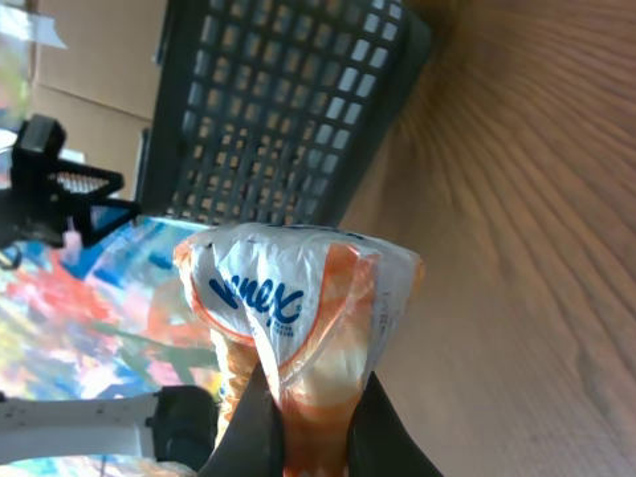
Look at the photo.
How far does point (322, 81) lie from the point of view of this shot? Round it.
about 49 centimetres
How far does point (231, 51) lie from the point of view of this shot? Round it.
about 45 centimetres
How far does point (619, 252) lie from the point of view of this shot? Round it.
about 20 centimetres
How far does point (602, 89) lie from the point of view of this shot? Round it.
about 23 centimetres
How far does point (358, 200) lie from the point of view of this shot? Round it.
about 57 centimetres
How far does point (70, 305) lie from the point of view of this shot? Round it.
about 115 centimetres
